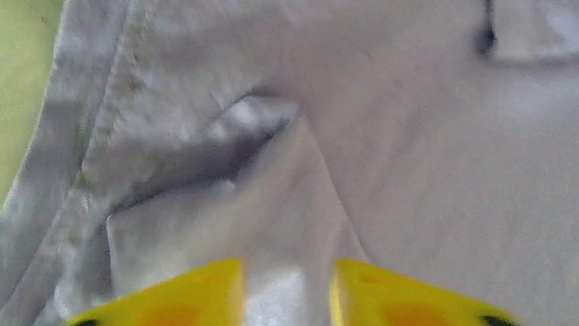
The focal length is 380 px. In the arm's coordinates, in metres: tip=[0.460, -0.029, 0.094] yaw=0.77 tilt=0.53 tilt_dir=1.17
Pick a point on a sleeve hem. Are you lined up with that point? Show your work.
Sleeve hem: at (96, 94)
Spot straight below the gripper: (210, 193)
Error right in the picture ≈ -0.034 m
Error up in the picture ≈ 0.040 m
Picture right, in the arm's axes = (cos(yaw), sin(yaw)) = (cos(0.77), sin(0.77)) = (0.718, 0.696)
Picture up, in the arm's axes = (-sin(yaw), cos(yaw)) = (-0.696, 0.718)
Move = error right · picture right + error up · picture up = -0.034 · (0.718, 0.696) + 0.040 · (-0.696, 0.718) = (-0.052, 0.005) m
New position = tip + move = (0.460, -0.029) + (-0.052, 0.005) = (0.408, -0.024) m
Length of the move = √((-0.052)² + 0.005²) = 0.052 m
Lined up (within 0.02 m)? 0.052 ≥ 0.02, so no
